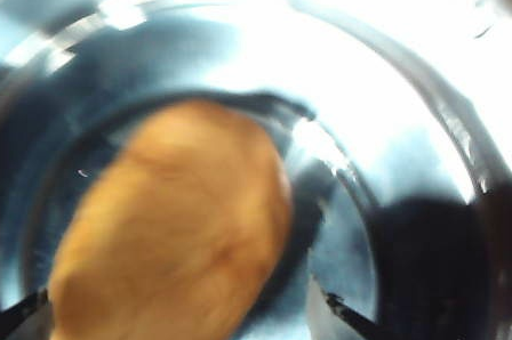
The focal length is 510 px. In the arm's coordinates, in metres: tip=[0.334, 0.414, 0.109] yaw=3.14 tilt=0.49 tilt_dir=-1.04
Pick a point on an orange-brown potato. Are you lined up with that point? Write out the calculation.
Orange-brown potato: at (167, 262)
Going straight down, the gripper lands at: (182, 303)
Gap right in the picture ≈ 0.000 m
Gap up in the picture ≈ 0.011 m
Picture right, in the arm's axes = (cos(yaw), sin(yaw)) = (cos(3.14), sin(3.14)) = (-1.000, 0.002)
Picture up, in the arm's axes = (-sin(yaw), cos(yaw)) = (-0.002, -1.000)
Move = gap right · picture right + gap up · picture up = 0.000 · (-1.000, 0.002) + 0.011 · (-0.002, -1.000) = (0.000, -0.011) m
New position = tip + move = (0.334, 0.414) + (0.000, -0.011) = (0.334, 0.403) m
Distance to move = √(0.000² + (-0.011)²) = 0.011 m
Lined up (within 0.02 m)? 0.011 < 0.02, so yes
